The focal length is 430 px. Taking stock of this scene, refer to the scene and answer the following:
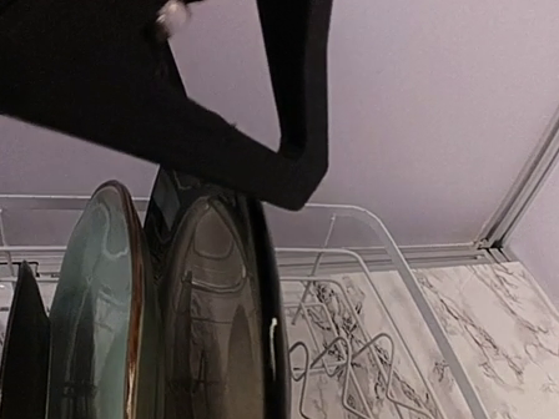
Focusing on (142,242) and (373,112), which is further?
(373,112)

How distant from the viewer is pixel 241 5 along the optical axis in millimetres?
318

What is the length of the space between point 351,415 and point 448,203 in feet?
1.16

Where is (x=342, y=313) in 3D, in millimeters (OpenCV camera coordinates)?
(60, 98, 397)

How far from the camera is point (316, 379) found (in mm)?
330

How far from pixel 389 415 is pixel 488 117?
0.37 meters

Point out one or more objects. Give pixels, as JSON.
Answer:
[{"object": "black-rimmed plate", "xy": [221, 357]}]

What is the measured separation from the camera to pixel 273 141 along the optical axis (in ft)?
1.35

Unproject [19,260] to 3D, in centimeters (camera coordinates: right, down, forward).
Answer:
(-25.3, 4.5, 36.4)

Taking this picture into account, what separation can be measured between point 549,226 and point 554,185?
61mm

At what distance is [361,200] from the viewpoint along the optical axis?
0.51 metres

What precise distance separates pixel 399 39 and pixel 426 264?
0.890 feet

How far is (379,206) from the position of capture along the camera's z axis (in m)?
0.53

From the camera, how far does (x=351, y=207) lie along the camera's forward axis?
19.75 inches

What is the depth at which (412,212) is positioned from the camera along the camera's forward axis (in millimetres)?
552

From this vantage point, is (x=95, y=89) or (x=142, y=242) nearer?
(x=95, y=89)

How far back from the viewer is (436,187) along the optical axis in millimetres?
537

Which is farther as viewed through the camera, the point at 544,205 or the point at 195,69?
the point at 544,205
